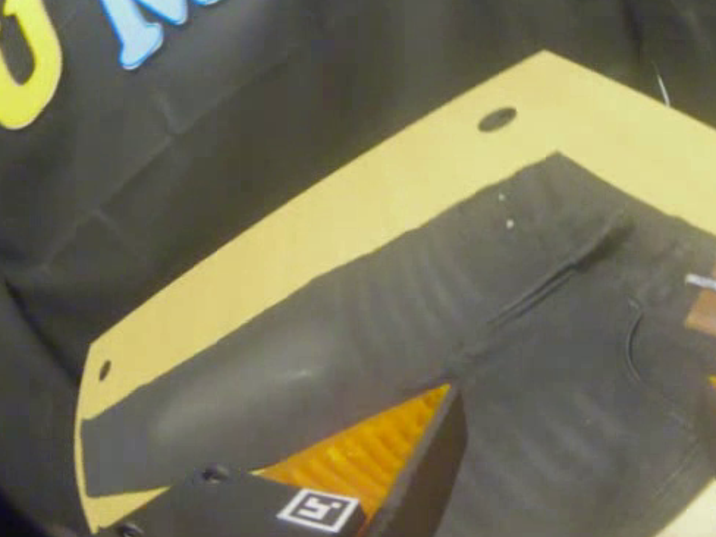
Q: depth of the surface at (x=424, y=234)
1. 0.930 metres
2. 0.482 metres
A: 2. 0.482 metres
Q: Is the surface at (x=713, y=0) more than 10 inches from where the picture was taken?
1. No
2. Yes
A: 2. Yes
